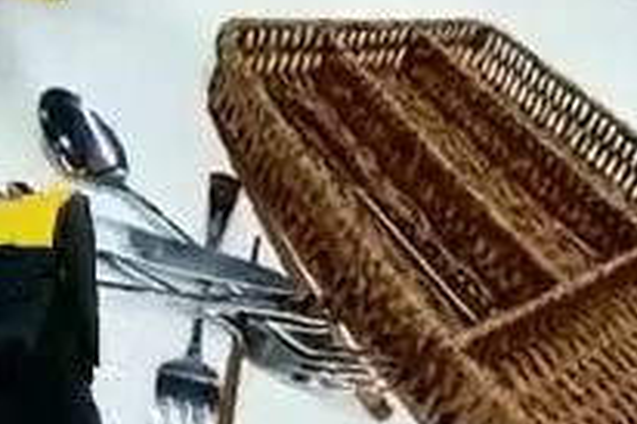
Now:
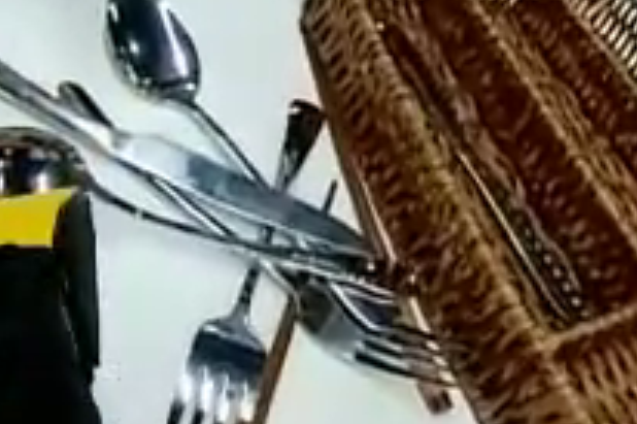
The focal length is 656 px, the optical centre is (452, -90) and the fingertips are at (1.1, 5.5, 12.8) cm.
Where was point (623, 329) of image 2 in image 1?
[534, 324]
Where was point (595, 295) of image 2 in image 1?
[507, 301]
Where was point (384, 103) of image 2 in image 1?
[286, 162]
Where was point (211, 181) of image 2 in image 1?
[150, 248]
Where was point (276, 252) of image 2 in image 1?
[215, 299]
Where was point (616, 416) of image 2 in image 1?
[549, 404]
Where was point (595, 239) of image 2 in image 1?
[497, 253]
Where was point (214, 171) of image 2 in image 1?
[152, 240]
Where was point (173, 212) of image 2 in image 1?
[121, 277]
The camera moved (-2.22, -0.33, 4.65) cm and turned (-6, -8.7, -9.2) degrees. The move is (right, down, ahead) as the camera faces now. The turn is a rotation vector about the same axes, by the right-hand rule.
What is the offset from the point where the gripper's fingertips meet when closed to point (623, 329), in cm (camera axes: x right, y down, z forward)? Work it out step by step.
Same point in image 1: (534, 324)
Lens distortion: too large to triangulate
Depth ≈ 23.4 cm
Right of the camera ≈ 7.4 cm
Down from the camera ≈ 18.1 cm
Offset = (right, down, depth) - fingertips = (7.4, 18.1, 23.4) - (1.1, 5.5, 12.8) = (6.3, 12.6, 10.6) cm
If I closed now, would that point be between the fingertips? no
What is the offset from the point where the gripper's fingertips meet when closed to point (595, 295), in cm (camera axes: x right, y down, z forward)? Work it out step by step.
Same point in image 1: (507, 301)
Lens distortion: noticeable, but triangulation still works here
Without the rotation = (507, 301) rotated by (6, 8.7, 9.2) degrees = (547, 230)
Parallax in y = 230 - 295 = -65 px
Pixels from centre = 230 - (-90) = 320 px
Depth = (focal length · move down - pixels from centre · move ahead) / parallax = (656 · (-0.33) - 320 · 4.65) / (-65) = (-216.48 - 1488) / (-65) = -1704.48 / (-65) = 26.2 cm
Right of the camera ≈ 6.7 cm
Down from the camera ≈ 17.9 cm
Offset = (right, down, depth) - fingertips = (6.7, 17.9, 26.2) - (1.1, 5.5, 12.8) = (5.6, 12.4, 13.4) cm
If I closed now, would that point be between the fingertips? no
